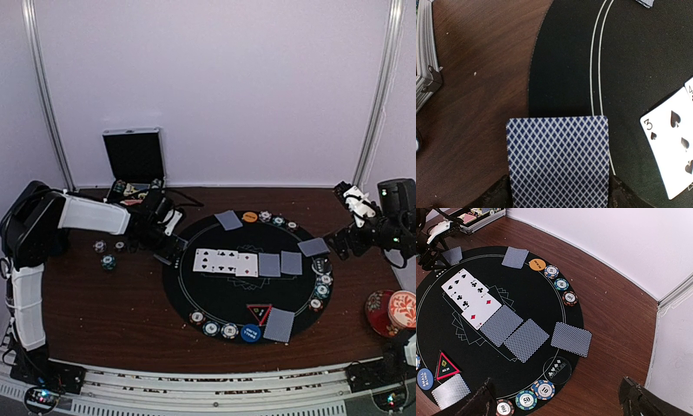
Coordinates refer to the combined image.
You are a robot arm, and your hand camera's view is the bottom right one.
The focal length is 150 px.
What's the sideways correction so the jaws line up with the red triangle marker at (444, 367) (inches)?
9.4 to the left

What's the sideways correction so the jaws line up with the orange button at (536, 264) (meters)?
0.061 to the left

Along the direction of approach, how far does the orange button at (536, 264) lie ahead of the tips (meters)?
0.371

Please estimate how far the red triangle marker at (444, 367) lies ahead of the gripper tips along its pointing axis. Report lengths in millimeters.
100

